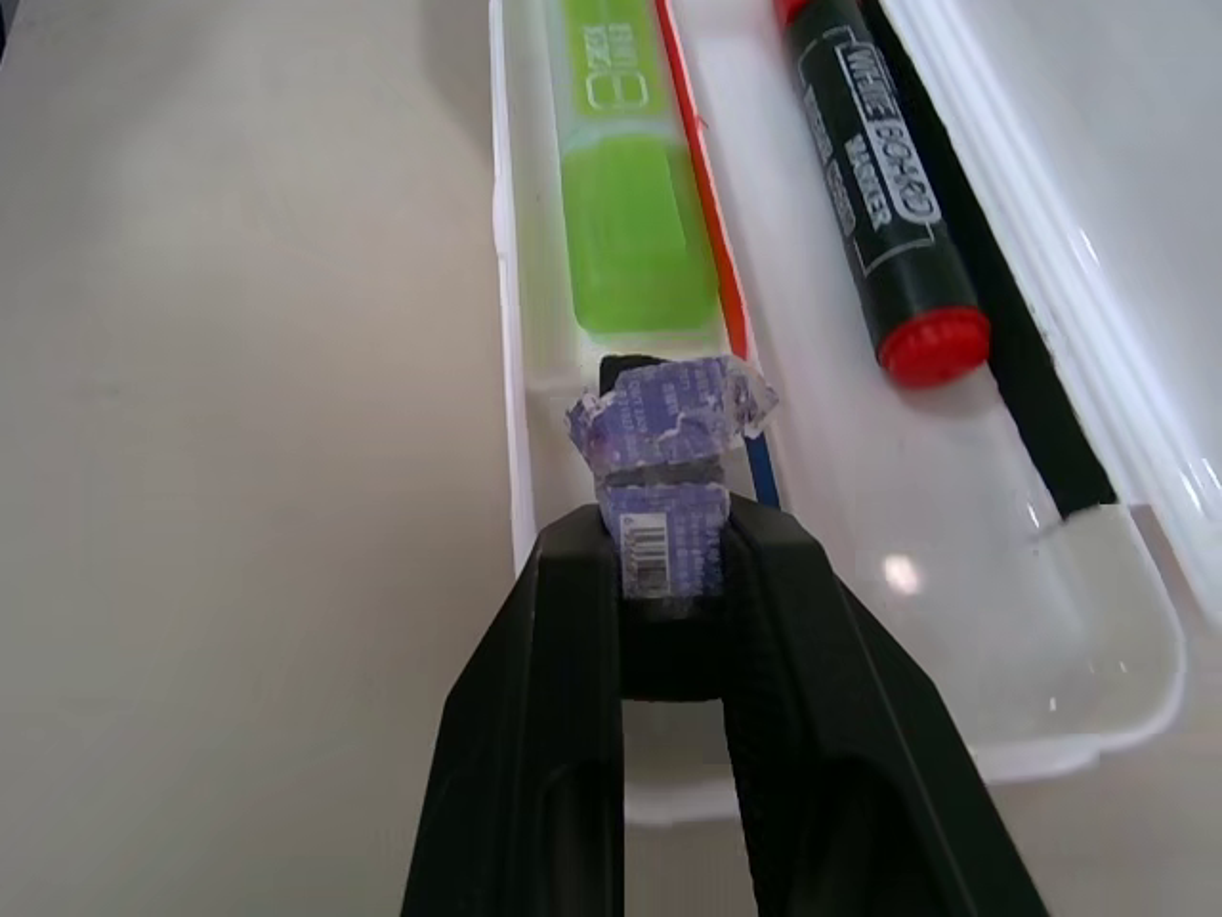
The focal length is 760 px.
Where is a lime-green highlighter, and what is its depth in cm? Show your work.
Position in the image: (642, 272)
Endpoints: (561, 170), (690, 157)
Apparent span = √((690 - 561)² + (170 - 157)²) = 130 px
Actual span ≈ 2.3 cm
Distance = focal length × actual span / apparent span = 760 × 2.3 / 130 = 13.4 cm
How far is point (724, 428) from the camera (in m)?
0.090
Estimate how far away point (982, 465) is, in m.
0.119
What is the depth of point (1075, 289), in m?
0.118
